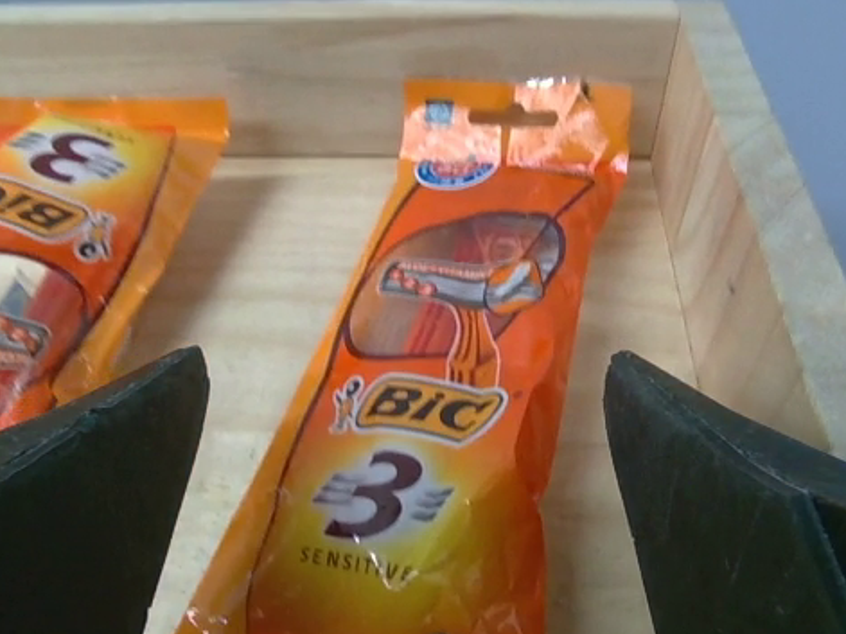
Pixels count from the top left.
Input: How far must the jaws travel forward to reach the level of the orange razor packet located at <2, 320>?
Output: ~1.7 cm
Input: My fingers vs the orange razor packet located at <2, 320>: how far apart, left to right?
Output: 9.5 cm to the left
